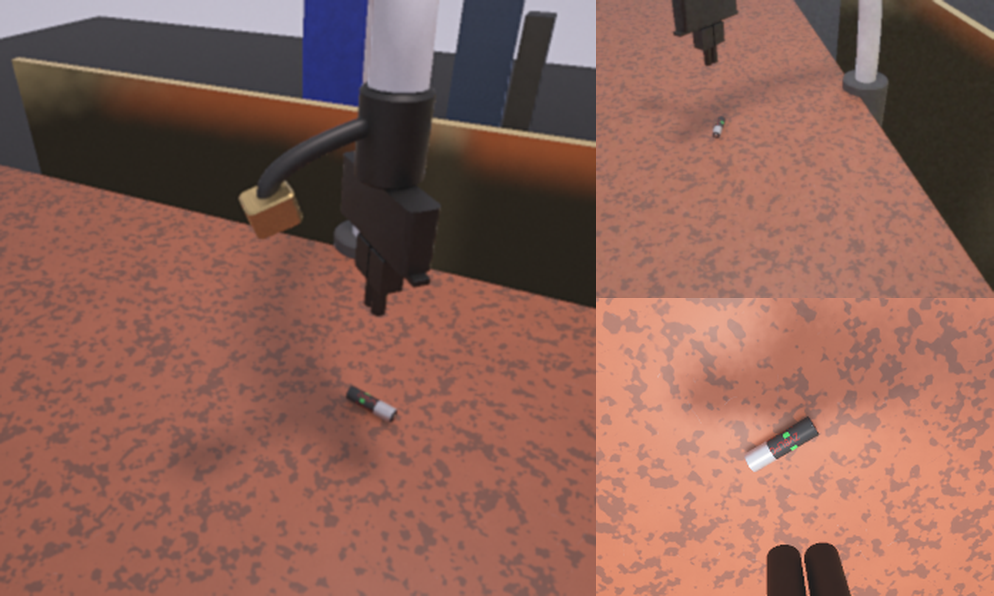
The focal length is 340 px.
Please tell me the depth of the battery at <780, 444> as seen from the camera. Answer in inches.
The battery at <780, 444> appears at a camera distance of 8.7 inches.
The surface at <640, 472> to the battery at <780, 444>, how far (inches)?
The direct distance between the surface at <640, 472> and the battery at <780, 444> works out to 4.0 inches.
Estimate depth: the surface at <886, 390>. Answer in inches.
The surface at <886, 390> lies at roughly 9.0 inches from the camera.
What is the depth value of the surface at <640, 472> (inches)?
The photo places the surface at <640, 472> at a depth of 9.3 inches.
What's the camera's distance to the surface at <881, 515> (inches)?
The distance from the camera to the surface at <881, 515> is 10.5 inches.
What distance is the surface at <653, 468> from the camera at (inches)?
The z-distance from the camera to the surface at <653, 468> is 9.3 inches.
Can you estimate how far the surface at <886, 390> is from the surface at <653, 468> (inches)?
A string stretched from the surface at <653, 468> to the surface at <886, 390> would measure 6.6 inches.
